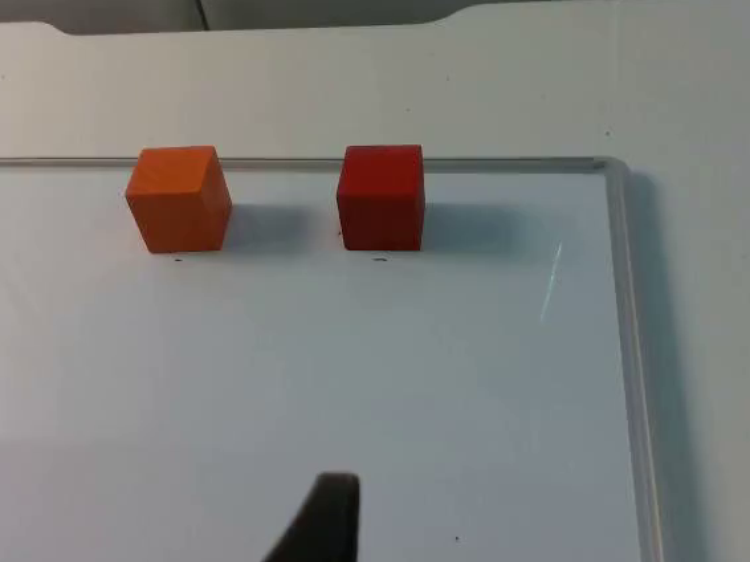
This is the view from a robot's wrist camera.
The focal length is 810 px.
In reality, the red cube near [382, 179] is 5 centimeters wide.
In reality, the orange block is 7 centimeters wide.
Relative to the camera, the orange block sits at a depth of 51 centimeters.
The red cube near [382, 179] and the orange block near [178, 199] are 13 centimeters apart.
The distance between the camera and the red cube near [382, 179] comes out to 50 centimeters.
